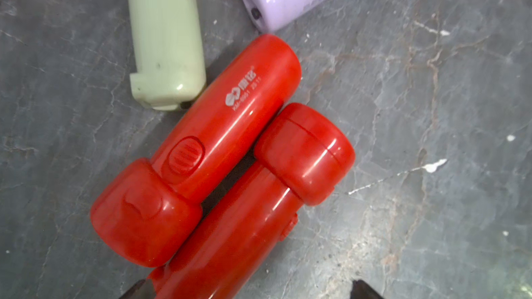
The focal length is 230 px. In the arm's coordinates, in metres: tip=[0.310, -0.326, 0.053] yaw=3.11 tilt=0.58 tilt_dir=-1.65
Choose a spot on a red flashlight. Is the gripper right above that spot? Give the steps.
Red flashlight: at (147, 211)
Going straight down, the gripper lands at: (251, 275)
Offset right in the image ~ -0.045 m
Offset up in the image ~ 0.030 m
Image right, in the arm's axes = (cos(yaw), sin(yaw)) = (cos(3.11), sin(3.11)) = (-1.000, 0.032)
Image up, in the arm's axes = (-sin(yaw), cos(yaw)) = (-0.032, -1.000)
Move = offset right * image right + offset up * image up = -0.045 * (-1.000, 0.032) + 0.030 * (-0.032, -1.000) = (0.044, -0.031) m
Target = tip + move = (0.310, -0.326) + (0.044, -0.031) = (0.354, -0.357) m
Distance to move = sqrt(0.044**2 + (-0.031)**2) = 0.054 m
Lined up (within 0.02 m)? 0.054 >= 0.02, so no
